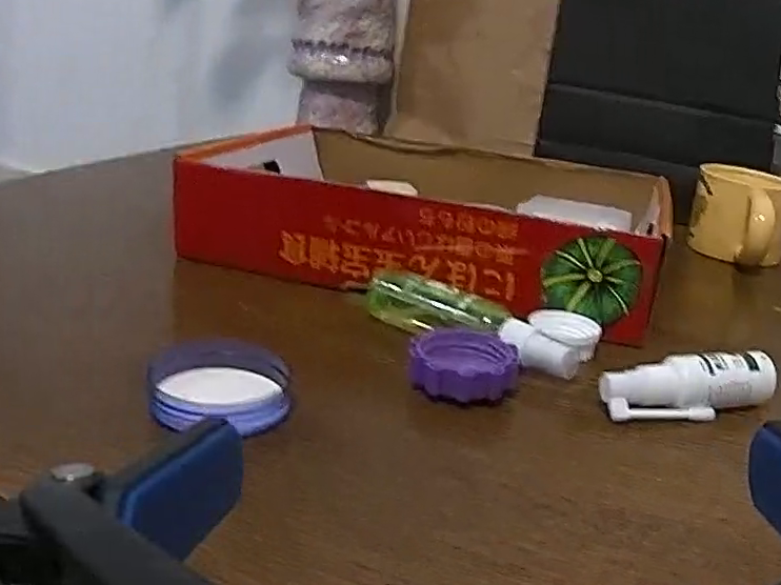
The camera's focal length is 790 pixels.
A gripper closing on the purple scalloped lid at 463,364 needs an opening of about 55 mm.
The white spray bottle at 693,383 is at a depth of 375 mm.
To grasp the white spray bottle at 693,383, the gripper must open about 34 mm.
From the viewpoint of this photo, the dark brown wooden tabletop at 445,515 is 281 mm away.
Of the shallow cardboard box at 414,246 and the lavender-rimmed round lid at 221,385, the one nearer the lens is the lavender-rimmed round lid.
